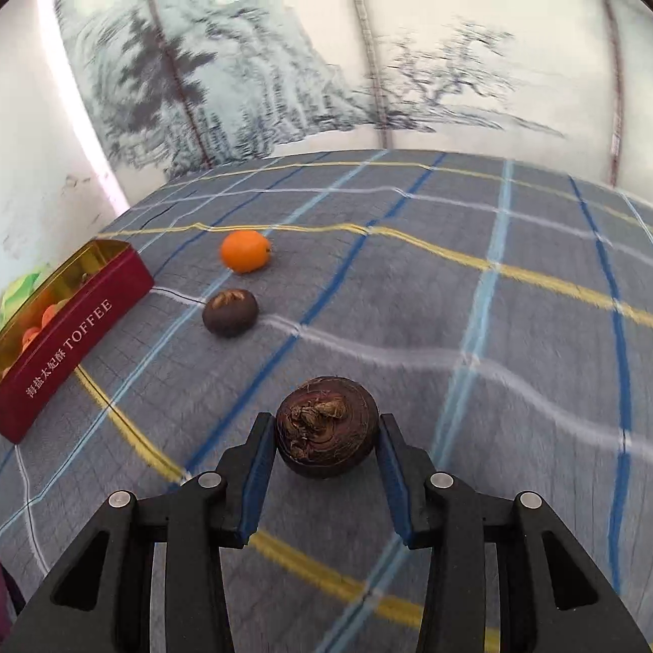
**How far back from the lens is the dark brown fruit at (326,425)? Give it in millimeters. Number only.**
109

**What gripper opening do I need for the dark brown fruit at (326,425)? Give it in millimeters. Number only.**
38

